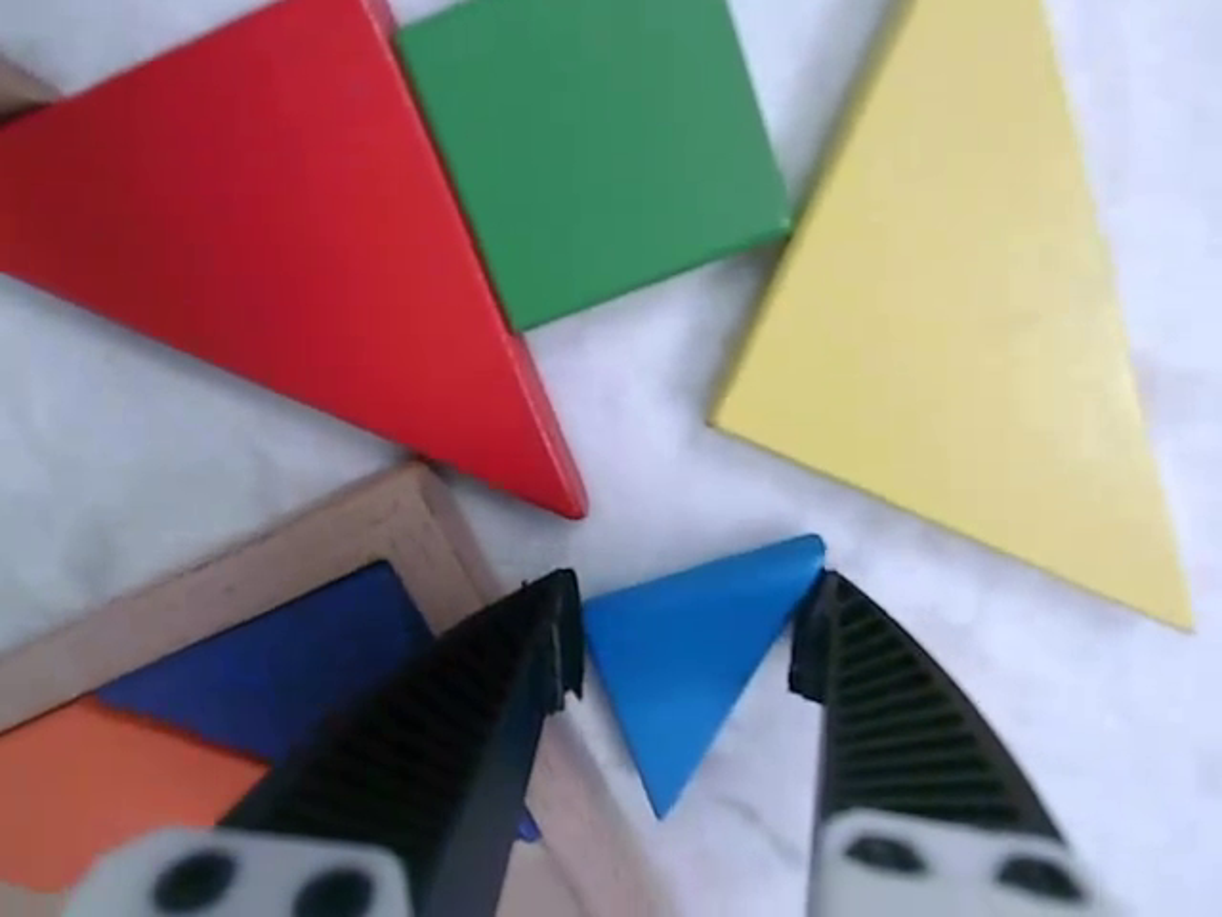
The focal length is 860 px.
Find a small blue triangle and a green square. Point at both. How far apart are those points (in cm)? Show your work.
Small blue triangle: pixel (678, 669), depth ≈ 10.6 cm
Green square: pixel (583, 155), depth ≈ 8.8 cm
Offset across the image ≈ 5.8 cm
Depth offset = 10.6 - 8.8 = 1.8 cm
Distance = √(offset across the image² + depth offset²) = √(5.8² + 1.8²) = 6.1 cm
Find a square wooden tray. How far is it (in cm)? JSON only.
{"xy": [392, 505], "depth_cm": 10.3}
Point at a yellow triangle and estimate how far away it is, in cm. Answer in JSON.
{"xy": [974, 325], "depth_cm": 9.2}
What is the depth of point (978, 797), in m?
0.07
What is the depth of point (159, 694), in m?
0.12
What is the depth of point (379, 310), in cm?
9.3
